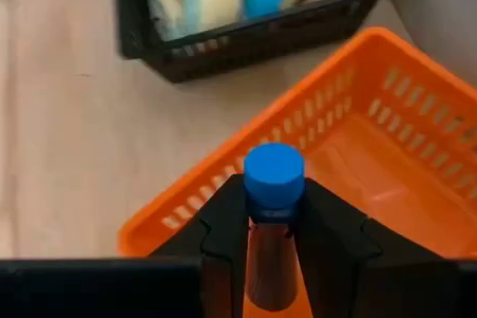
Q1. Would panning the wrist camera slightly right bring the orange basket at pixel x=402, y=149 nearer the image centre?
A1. yes

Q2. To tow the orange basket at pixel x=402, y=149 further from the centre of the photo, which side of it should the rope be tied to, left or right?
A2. right

